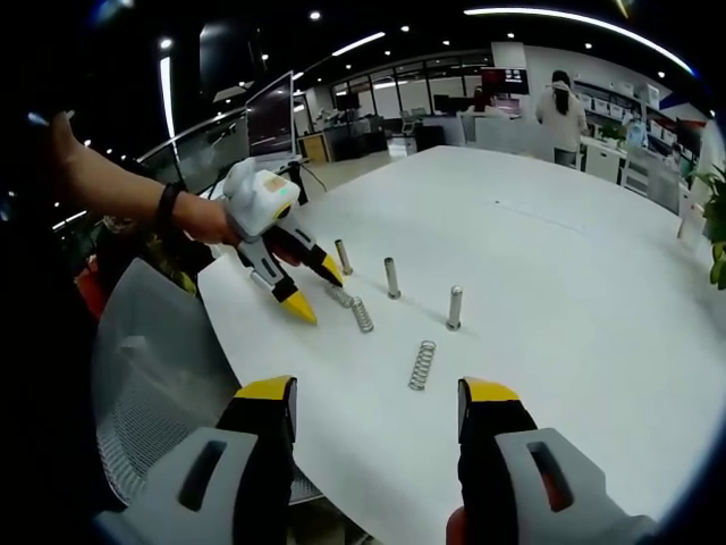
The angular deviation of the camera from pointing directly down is 52 deg.
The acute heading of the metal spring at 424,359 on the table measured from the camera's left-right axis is 65 deg.
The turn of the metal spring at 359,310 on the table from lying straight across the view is 71 deg.
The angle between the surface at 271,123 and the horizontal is 78 deg.
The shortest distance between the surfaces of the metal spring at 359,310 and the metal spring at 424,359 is 0.063 m.
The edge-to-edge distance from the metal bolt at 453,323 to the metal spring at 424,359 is 0.029 m.
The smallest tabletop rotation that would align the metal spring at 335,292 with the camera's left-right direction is 51 deg.
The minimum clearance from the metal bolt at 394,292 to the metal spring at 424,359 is 0.084 m.
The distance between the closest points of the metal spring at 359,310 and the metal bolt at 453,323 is 0.084 m.
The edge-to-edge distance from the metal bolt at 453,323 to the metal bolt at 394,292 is 0.078 m.
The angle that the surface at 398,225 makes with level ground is 0 deg.
